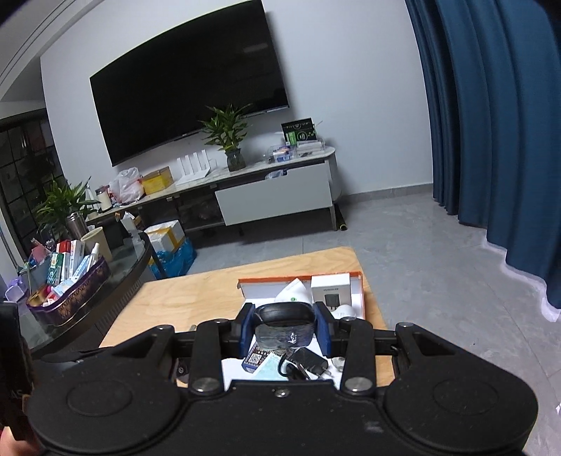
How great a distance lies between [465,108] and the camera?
92.1cm

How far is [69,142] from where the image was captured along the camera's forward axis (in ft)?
5.270

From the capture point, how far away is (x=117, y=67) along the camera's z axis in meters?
1.279

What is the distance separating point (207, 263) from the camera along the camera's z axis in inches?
59.40

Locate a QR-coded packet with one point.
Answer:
[255, 358]

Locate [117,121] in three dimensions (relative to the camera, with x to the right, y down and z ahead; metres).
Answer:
(-1.216, -0.924, 1.491)

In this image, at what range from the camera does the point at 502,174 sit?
82.6 centimetres

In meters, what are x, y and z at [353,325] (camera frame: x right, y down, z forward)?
(0.027, 0.030, 0.094)

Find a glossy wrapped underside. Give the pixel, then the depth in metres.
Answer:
(283,328), 0.119 metres

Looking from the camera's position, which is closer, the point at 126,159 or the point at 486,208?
the point at 486,208

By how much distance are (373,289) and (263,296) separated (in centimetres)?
65.8

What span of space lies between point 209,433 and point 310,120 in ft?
5.281

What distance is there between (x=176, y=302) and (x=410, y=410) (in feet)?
1.911

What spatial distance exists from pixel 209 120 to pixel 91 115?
1.129 metres

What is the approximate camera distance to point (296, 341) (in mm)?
120

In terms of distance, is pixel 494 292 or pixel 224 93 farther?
pixel 224 93

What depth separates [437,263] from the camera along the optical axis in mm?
1034

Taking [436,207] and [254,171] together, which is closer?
[254,171]

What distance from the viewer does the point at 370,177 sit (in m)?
1.681
